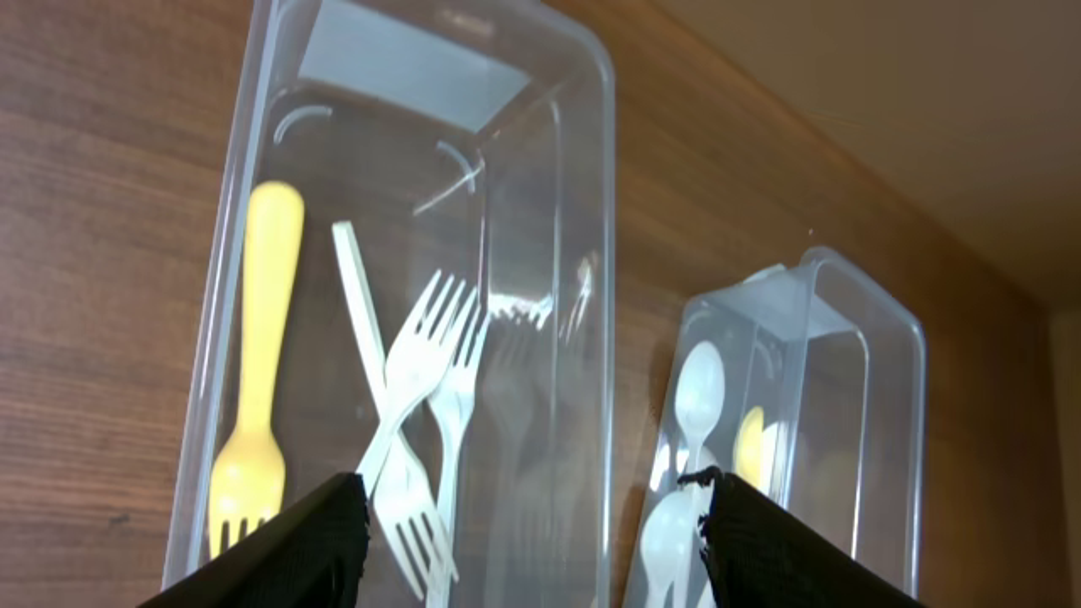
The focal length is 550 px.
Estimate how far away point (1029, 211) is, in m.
0.572
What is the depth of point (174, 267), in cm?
21.9
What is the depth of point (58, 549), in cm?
18.8
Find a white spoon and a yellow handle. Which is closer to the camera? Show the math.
White spoon: at (669, 524), depth ~ 32.5 cm
Yellow handle: at (276, 205), depth ~ 23.0 cm
Depths: 23.0 < 32.5
Closer: yellow handle
